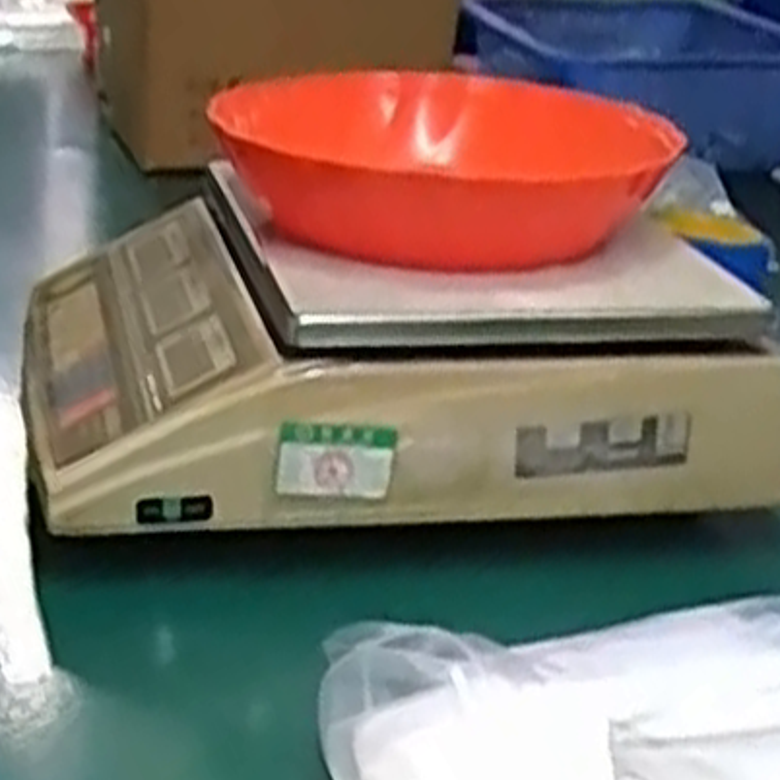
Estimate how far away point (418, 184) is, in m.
0.62
